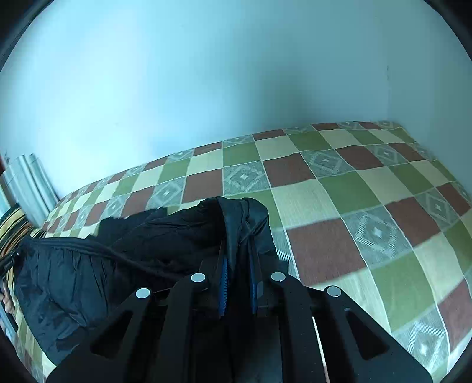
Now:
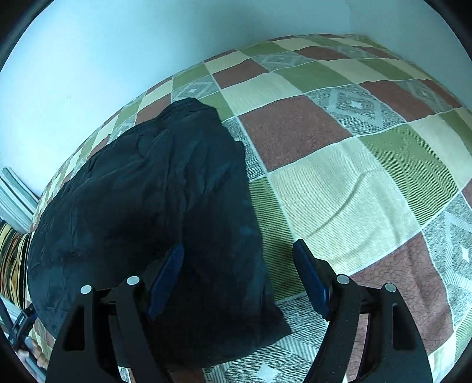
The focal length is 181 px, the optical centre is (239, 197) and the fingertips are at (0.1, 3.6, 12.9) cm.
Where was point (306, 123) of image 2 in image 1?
[336, 250]
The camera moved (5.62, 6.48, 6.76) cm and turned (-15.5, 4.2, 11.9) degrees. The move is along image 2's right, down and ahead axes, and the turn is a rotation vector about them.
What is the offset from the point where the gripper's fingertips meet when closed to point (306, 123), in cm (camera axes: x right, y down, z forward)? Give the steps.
Match in image 1: (336, 250)
Lens distortion: too large to triangulate
Estimated depth: about 17.6 cm
Right of the camera: about 7.2 cm
Down from the camera: about -8.1 cm
From the fingertips = (right, down, depth) - fingertips = (7.2, -8.1, 17.6) - (0.1, 3.6, 12.9) = (7.1, -11.7, 4.7) cm
Would closing now pinch that exact spot? no
